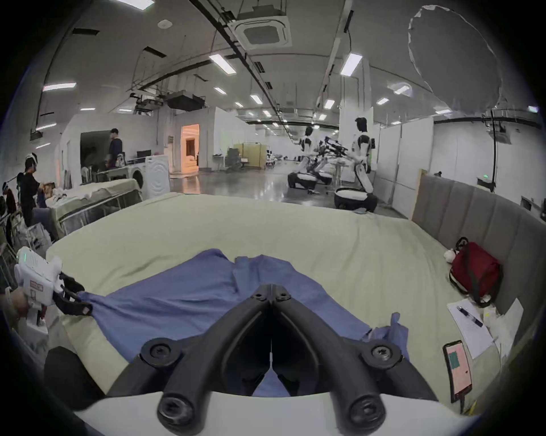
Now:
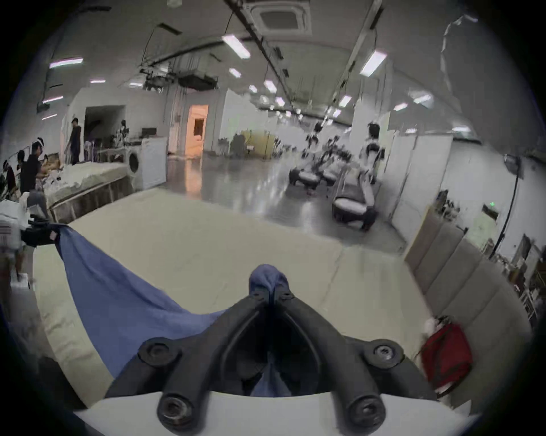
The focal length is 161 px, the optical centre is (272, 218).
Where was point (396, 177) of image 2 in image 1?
[389, 165]
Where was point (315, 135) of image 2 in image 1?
[307, 138]
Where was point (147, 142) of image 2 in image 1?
[150, 158]
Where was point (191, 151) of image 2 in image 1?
[186, 170]
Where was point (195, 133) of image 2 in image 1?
[188, 153]
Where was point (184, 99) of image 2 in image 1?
[175, 120]
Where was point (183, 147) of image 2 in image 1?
[179, 166]
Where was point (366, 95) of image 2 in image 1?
[349, 95]
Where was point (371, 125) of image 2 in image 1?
[358, 119]
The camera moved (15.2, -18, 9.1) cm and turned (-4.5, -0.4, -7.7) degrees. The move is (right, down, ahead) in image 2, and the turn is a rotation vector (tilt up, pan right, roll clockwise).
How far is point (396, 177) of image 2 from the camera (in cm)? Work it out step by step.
Match in image 1: (389, 165)
Lens distortion: too large to triangulate
Depth ≈ 257.4 cm
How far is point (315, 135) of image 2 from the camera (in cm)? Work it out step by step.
Match in image 1: (307, 138)
Lens distortion: too large to triangulate
Depth ≈ 308.8 cm
